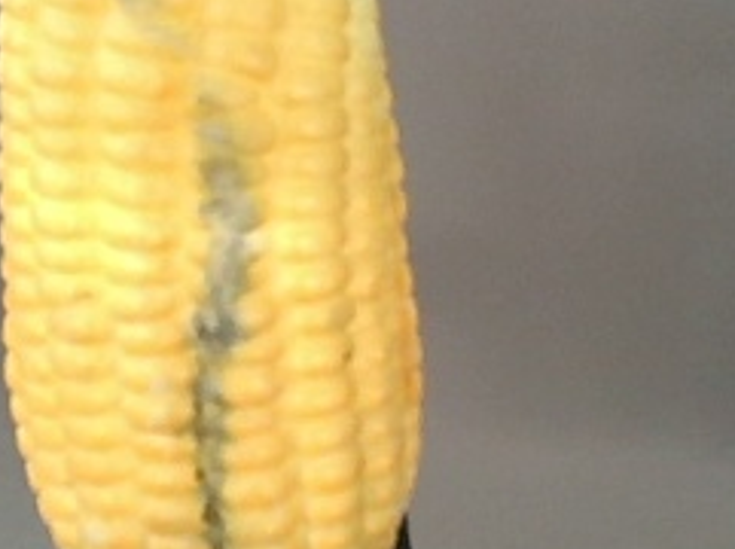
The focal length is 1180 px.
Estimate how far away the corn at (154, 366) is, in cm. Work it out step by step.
True size: about 4.3 cm
Opposite edges: (10, 381), (417, 341)
Apparent size = sqrt((417 - 10)^2 + (381 - 341)^2) = 409 px
Distance = focal length * true size / apparent size = 1180 * 4.3 / 409 = 12.4 cm
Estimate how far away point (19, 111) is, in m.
0.11
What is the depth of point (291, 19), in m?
0.11
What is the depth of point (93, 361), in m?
0.12
